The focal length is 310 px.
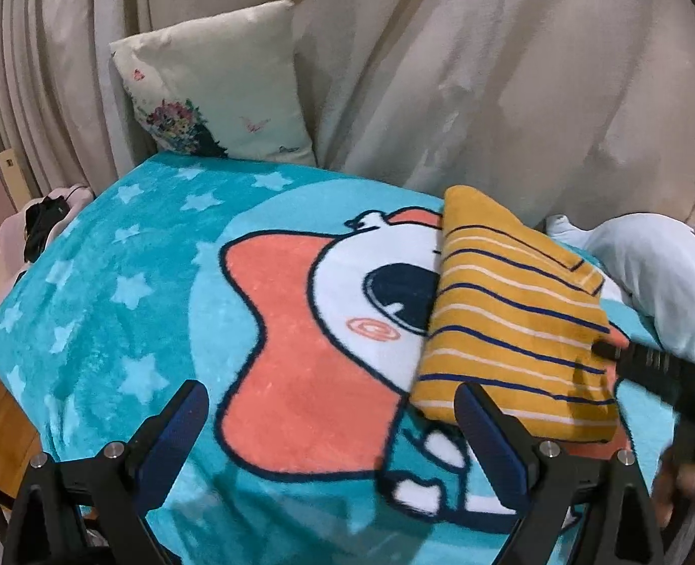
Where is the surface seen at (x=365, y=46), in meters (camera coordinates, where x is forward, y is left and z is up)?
(0.337, -0.030, 0.328)

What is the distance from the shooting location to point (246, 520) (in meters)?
0.16

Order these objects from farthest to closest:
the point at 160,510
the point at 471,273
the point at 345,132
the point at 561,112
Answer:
the point at 345,132
the point at 561,112
the point at 471,273
the point at 160,510

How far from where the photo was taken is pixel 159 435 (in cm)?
6.9

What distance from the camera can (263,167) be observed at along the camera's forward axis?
1.550 ft

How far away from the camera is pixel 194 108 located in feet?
1.21

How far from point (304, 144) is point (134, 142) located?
0.38 meters

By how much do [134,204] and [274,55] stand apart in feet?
1.00

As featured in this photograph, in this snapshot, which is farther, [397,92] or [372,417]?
[397,92]

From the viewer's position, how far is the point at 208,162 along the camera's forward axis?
479 mm

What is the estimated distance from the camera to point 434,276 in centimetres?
33.8

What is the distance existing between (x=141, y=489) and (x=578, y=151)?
0.56 metres

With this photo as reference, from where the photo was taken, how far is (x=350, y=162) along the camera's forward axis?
20.14 inches

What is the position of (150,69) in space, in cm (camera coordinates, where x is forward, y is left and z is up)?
(32.6, 30.4, 34.2)

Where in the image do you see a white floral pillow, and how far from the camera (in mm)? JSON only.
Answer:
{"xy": [218, 86], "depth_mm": 338}

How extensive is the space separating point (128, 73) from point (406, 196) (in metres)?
0.52

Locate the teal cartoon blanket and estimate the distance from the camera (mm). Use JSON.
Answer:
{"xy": [132, 278], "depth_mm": 300}

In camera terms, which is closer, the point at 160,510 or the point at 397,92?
the point at 160,510

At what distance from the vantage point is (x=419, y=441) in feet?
0.73
